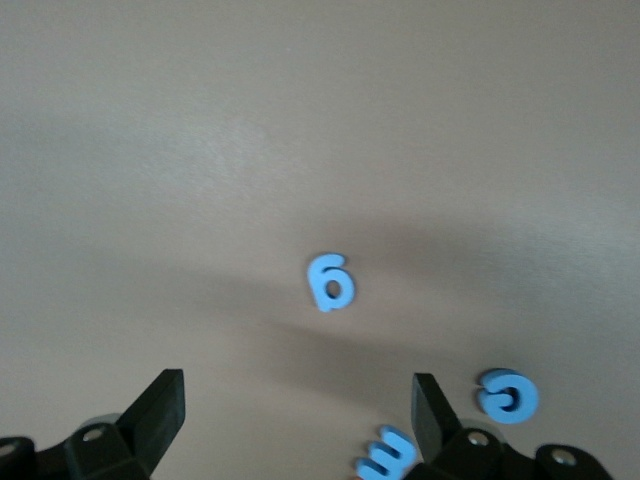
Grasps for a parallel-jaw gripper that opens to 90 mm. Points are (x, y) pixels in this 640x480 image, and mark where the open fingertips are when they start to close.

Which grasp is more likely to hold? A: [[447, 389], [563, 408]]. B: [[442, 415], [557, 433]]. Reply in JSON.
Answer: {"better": "A", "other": "slips"}

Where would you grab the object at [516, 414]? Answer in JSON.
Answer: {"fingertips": [[454, 391], [558, 395]]}

